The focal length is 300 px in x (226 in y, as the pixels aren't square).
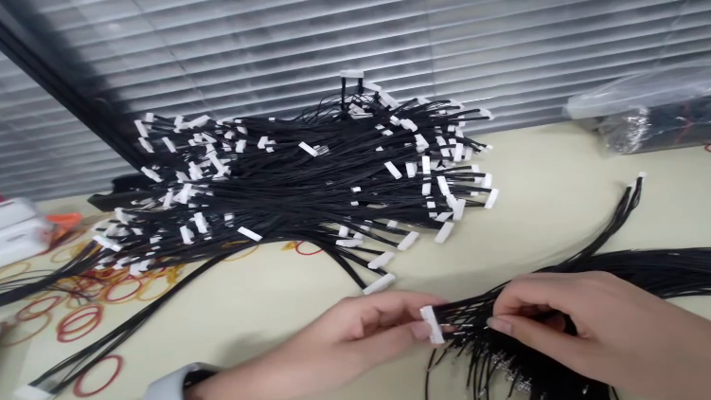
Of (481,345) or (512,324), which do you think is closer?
(512,324)

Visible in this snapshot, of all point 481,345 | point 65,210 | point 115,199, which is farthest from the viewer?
point 65,210

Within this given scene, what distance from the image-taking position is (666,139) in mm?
334

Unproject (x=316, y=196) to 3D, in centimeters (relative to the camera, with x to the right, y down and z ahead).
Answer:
(-4.5, -0.4, 38.2)

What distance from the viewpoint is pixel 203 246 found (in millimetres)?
377

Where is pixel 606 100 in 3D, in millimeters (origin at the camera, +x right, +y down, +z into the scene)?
(323, -168, 371)

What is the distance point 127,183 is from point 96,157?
0.142 meters

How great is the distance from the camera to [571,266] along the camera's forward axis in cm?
20.7

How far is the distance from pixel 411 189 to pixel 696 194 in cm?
31.1

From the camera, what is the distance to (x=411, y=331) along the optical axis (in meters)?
0.169

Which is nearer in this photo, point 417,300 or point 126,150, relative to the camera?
point 417,300

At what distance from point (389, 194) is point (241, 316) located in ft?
0.738

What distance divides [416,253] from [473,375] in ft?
0.476

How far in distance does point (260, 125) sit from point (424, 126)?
23.3cm

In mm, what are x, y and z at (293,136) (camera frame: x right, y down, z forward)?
(-80, -111, 446)

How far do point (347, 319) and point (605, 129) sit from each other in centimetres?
49.8

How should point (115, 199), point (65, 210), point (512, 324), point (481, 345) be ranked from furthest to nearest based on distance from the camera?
point (65, 210), point (115, 199), point (481, 345), point (512, 324)

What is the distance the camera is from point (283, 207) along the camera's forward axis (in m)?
0.382

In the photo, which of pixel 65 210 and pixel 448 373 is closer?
pixel 448 373

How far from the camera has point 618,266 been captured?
0.640 feet

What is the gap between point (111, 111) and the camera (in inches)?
21.71

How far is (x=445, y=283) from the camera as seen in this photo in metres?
0.238

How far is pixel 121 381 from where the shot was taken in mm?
231
